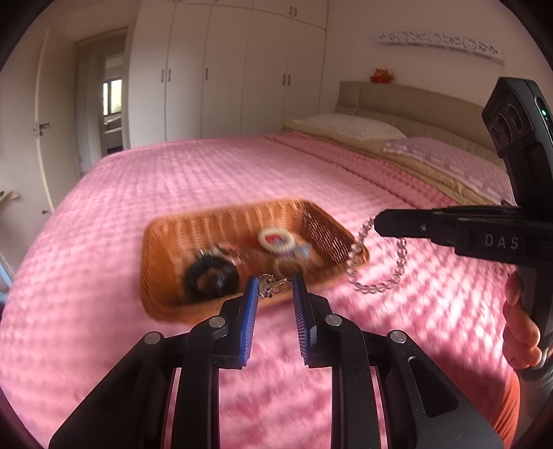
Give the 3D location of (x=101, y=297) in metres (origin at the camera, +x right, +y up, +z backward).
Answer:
(-0.250, -0.099, -0.214)

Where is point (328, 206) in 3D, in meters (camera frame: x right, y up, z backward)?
(0.133, 0.058, -0.529)

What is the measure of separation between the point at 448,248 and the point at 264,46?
2.31m

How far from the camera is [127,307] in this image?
0.21 metres

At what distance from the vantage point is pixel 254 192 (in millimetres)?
548

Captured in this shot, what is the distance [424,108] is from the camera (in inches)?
40.88

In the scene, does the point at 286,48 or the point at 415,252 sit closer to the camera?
the point at 415,252

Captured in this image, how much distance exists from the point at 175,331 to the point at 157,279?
65mm

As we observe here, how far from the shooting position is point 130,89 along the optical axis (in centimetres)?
123.7

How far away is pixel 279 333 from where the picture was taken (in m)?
0.23

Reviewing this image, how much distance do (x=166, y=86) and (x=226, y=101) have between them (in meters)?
0.62

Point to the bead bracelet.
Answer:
(377, 273)

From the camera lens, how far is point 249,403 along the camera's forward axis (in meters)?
0.15

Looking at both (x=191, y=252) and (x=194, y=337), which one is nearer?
(x=194, y=337)

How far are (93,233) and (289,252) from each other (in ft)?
1.33

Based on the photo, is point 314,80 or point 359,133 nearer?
point 359,133

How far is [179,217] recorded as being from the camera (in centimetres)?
30.9

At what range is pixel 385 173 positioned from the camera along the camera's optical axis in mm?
823
